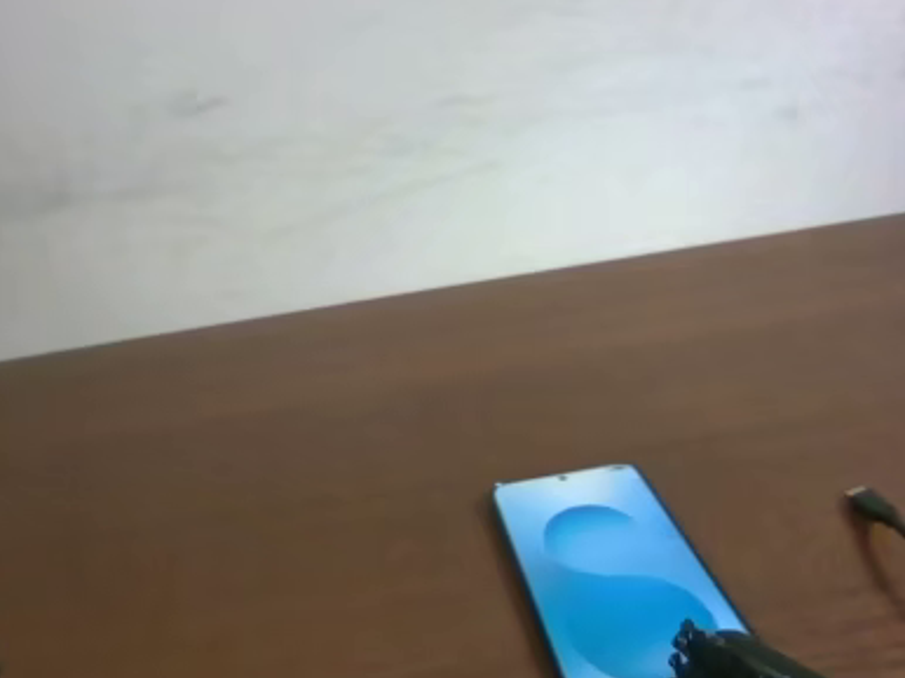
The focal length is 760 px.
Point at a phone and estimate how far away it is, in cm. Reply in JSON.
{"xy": [620, 582], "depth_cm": 31.7}
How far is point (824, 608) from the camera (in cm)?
30.1
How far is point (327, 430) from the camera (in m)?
0.471
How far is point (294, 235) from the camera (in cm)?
60.1
